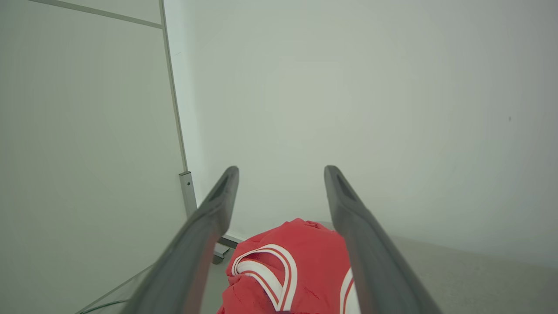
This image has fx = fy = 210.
Camera-to-spot at 79,104 range? No need to be exact.
=> 55 centimetres
If I'm looking through this camera, how far away is the garment located at 300,257? No need to be exact.
=> 30 centimetres
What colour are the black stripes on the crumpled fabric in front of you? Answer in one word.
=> White
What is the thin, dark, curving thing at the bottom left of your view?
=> A cable or cord
From where the camera sits, does the spot at 447,106 lie nearer than the spot at 475,258? (yes/no)
=> No
Do you think the spot at 82,206 or the spot at 403,69 is closer to the camera?
=> The spot at 403,69
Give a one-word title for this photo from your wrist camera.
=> Laundry
